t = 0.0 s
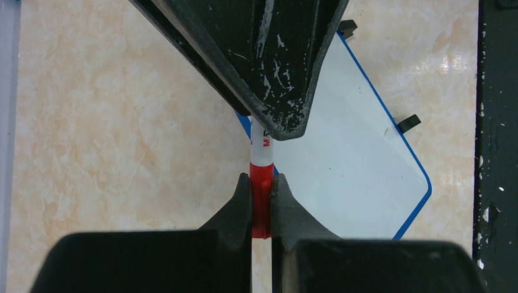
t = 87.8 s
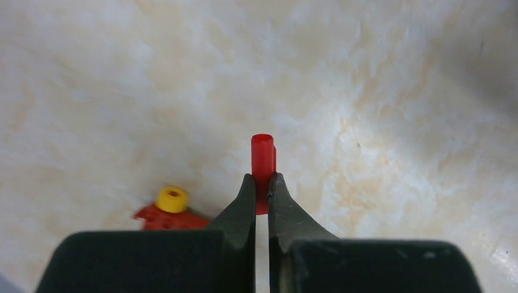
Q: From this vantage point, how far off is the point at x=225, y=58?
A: 25.1 centimeters.
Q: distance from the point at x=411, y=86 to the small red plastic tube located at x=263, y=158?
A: 16.7 centimeters.
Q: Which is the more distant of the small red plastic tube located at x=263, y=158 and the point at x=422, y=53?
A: The point at x=422, y=53.
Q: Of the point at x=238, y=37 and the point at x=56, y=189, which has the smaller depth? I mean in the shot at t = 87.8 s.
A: The point at x=238, y=37.
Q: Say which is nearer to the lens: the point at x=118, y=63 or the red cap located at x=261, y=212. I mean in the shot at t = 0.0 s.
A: The red cap located at x=261, y=212.
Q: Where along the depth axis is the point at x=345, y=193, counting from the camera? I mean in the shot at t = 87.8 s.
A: 26.2 centimeters.
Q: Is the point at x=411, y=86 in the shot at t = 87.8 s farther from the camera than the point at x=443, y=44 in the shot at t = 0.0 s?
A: Nope.
